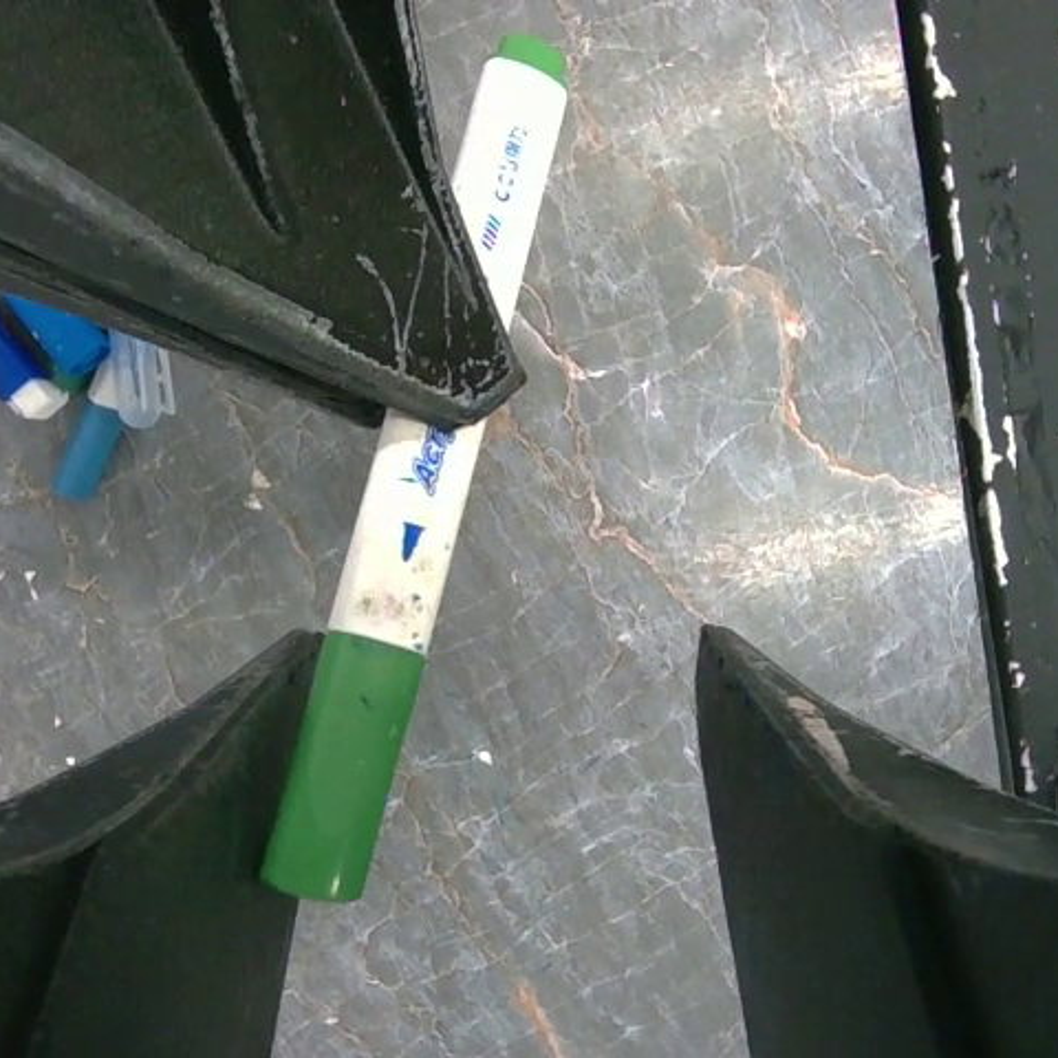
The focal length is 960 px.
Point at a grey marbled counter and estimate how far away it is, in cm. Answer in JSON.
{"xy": [721, 331], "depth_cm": 28.1}
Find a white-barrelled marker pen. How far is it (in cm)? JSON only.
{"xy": [444, 472], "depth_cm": 12.1}
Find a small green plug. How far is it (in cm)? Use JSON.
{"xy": [525, 49], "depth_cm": 13.3}
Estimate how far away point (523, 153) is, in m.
0.130
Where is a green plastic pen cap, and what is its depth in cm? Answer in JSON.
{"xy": [347, 761], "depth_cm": 11.1}
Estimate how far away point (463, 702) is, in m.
0.299
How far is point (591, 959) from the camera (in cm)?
31.3
